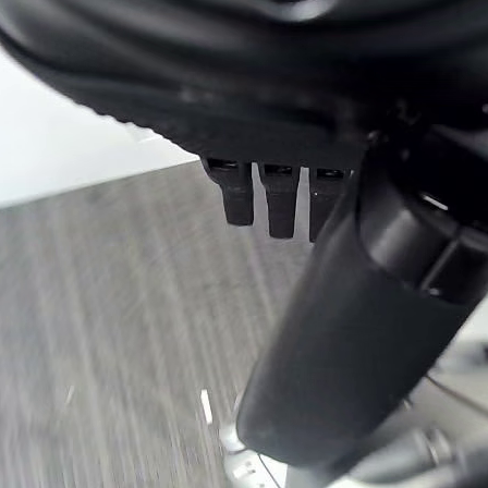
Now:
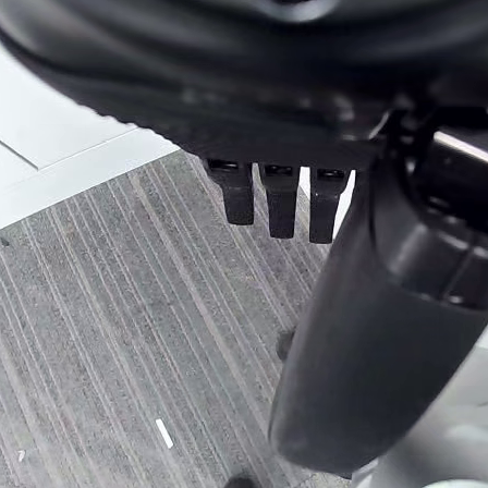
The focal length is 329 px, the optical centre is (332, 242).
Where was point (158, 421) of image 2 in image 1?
[203, 394]
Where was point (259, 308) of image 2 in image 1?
hidden
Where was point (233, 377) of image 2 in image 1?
hidden
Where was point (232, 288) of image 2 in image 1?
[296, 283]
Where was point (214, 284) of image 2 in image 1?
[280, 276]
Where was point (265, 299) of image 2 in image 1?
hidden
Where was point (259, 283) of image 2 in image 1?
hidden
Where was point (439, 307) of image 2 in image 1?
on the gripper
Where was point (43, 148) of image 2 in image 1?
hidden
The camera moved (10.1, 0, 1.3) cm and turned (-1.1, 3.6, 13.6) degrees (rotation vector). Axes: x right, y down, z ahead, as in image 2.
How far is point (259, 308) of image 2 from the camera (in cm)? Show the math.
Same point in image 1: hidden, so can't triangulate
Depth ≈ 63.2 cm
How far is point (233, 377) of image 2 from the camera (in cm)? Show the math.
Same point in image 1: hidden, so can't triangulate
Depth ≈ 59.9 cm
